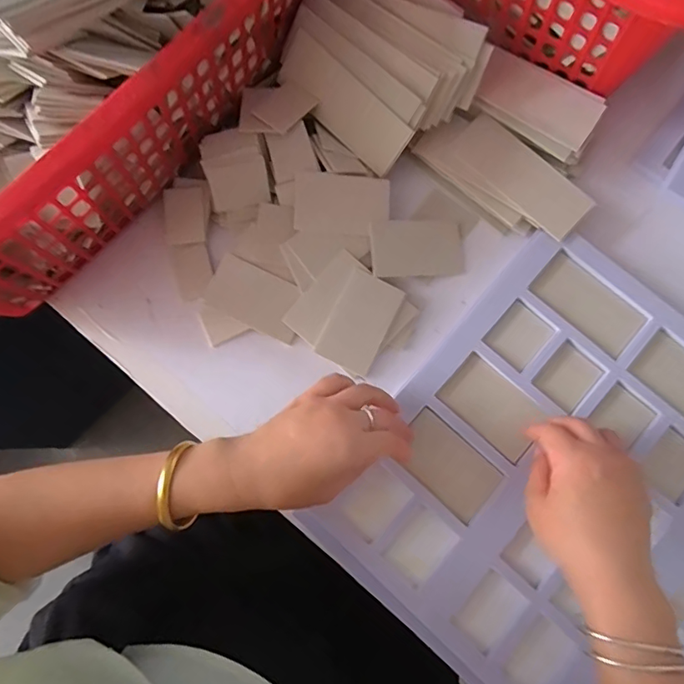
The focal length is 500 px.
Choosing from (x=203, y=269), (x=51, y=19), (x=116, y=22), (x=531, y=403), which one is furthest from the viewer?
(x=203, y=269)

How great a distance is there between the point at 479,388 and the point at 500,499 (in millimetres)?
94

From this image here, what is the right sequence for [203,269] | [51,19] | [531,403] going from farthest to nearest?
1. [203,269]
2. [531,403]
3. [51,19]

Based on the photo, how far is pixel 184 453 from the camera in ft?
1.159

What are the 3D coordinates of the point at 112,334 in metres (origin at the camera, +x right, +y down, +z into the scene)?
(-0.221, -0.007, 0.479)

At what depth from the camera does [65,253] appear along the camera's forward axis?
0.435 metres

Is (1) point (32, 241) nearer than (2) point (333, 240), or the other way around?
(1) point (32, 241)

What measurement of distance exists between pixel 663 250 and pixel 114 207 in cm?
52.2

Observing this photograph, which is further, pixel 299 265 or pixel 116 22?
pixel 299 265

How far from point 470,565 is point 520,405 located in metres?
0.137

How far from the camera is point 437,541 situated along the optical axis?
409 mm

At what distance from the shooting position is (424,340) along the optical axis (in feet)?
1.517

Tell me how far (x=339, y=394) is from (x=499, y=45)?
36.1cm

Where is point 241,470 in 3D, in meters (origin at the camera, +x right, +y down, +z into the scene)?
(-0.068, 0.087, 0.337)

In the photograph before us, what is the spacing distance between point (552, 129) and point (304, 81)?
0.765 feet

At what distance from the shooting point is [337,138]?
476mm

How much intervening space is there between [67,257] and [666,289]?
0.571 meters

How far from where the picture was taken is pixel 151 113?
385mm

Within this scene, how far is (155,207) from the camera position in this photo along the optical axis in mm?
492

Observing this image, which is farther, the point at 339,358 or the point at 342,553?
the point at 339,358

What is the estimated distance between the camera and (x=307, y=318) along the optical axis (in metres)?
0.455

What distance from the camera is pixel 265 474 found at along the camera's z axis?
13.37 inches

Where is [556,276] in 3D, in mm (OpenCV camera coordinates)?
(198, -60, 458)
